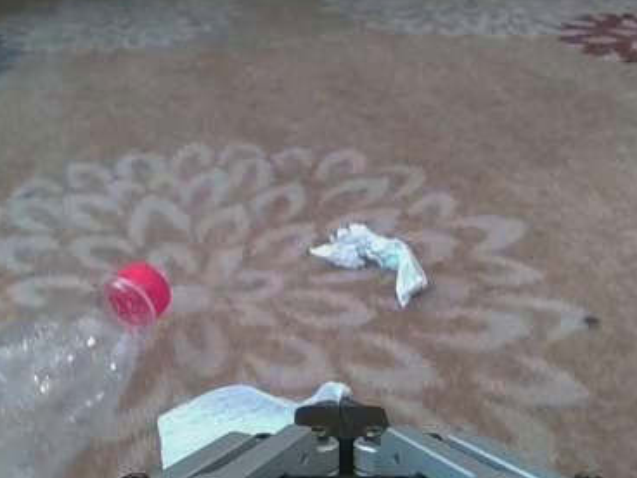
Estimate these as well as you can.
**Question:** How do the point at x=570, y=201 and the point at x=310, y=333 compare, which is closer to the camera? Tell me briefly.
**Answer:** Pretty sure it's the point at x=310, y=333.

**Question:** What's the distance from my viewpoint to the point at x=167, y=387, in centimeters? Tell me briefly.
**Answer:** I'd say 33.9 centimeters.

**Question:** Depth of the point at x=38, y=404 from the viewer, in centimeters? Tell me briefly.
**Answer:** It's about 32.8 centimeters away.

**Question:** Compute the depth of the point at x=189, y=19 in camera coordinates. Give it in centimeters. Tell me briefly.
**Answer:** I'd say 90.5 centimeters.

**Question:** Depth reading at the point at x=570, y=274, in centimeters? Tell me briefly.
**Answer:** It's about 41.5 centimeters away.

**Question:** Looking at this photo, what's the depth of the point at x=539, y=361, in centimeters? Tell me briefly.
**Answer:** Maybe 35.3 centimeters.

